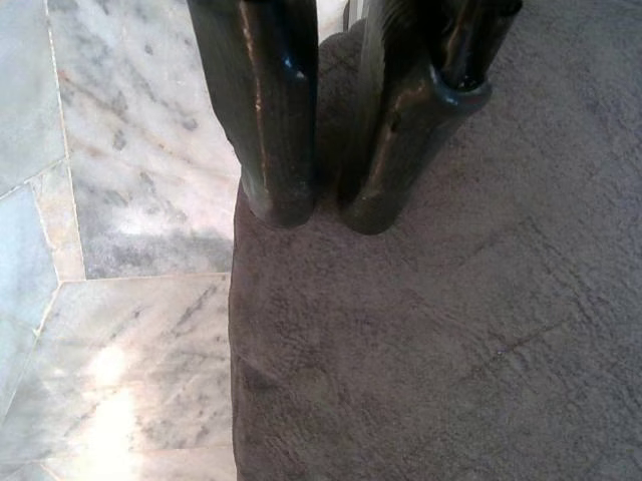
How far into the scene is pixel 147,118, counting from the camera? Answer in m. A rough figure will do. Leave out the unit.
0.60
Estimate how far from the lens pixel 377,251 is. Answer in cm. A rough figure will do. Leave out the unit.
11
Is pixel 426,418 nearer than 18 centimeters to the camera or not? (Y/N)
Y.
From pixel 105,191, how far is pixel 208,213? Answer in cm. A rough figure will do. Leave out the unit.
16
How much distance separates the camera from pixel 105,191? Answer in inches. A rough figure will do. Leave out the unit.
24
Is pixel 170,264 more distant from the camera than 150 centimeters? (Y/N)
N.
